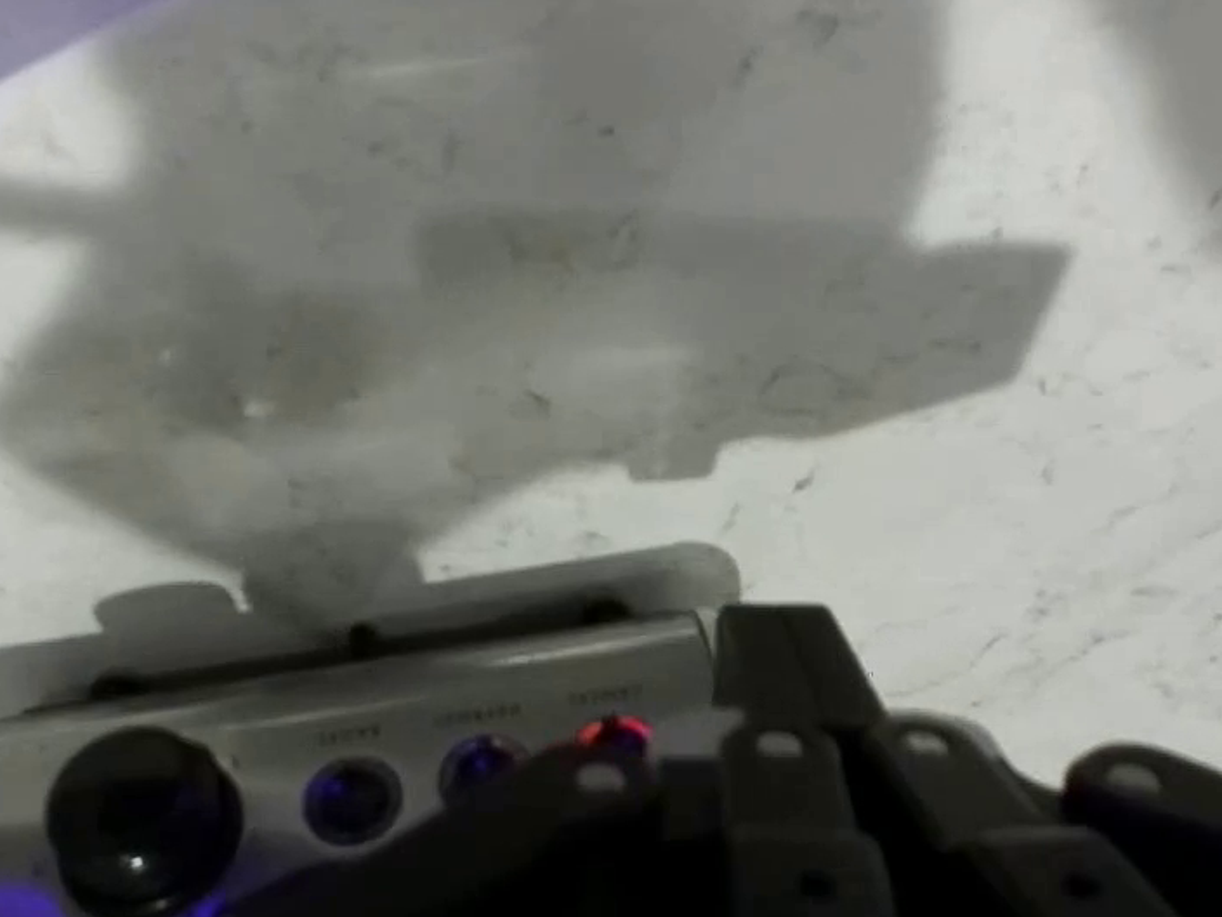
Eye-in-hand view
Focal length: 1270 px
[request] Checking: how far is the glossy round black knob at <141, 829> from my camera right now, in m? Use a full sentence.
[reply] In this image, the depth of the glossy round black knob at <141, 829> is roughly 0.194 m.
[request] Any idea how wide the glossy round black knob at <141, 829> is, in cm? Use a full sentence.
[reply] The estimated width of the glossy round black knob at <141, 829> is 2.9 cm.
